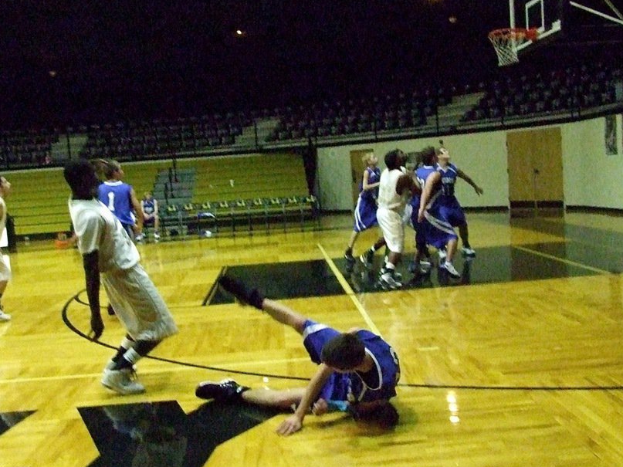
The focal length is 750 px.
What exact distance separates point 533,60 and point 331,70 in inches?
246

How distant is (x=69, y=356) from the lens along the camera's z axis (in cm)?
563

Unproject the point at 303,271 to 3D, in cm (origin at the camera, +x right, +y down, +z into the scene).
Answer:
(-11, 49, 973)

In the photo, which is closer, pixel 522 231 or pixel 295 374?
pixel 295 374

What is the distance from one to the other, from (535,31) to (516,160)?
1036 centimetres

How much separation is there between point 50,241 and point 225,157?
5.68m

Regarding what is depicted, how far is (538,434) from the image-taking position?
342 cm

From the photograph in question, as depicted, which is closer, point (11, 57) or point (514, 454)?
point (514, 454)

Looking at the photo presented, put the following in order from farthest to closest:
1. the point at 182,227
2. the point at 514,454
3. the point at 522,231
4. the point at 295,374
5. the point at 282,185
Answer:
1. the point at 282,185
2. the point at 182,227
3. the point at 522,231
4. the point at 295,374
5. the point at 514,454

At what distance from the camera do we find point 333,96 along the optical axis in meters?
23.9

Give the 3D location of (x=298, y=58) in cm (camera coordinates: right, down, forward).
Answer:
(-40, -536, 2314)

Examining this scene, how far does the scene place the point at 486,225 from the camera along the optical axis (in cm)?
1560

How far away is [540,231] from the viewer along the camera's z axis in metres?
13.4

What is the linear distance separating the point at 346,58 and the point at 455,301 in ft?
57.2

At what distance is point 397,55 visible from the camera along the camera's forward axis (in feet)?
75.6

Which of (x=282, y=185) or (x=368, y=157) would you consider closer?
(x=368, y=157)

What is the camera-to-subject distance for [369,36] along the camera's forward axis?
70.9 feet

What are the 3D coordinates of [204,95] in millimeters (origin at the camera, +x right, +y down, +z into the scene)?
(-3399, -4408, 24125)

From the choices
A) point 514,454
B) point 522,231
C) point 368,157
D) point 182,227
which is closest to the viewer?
point 514,454

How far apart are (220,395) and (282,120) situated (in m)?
19.7

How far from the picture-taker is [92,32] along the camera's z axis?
1887cm

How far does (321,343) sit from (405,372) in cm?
105

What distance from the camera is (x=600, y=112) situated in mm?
16718
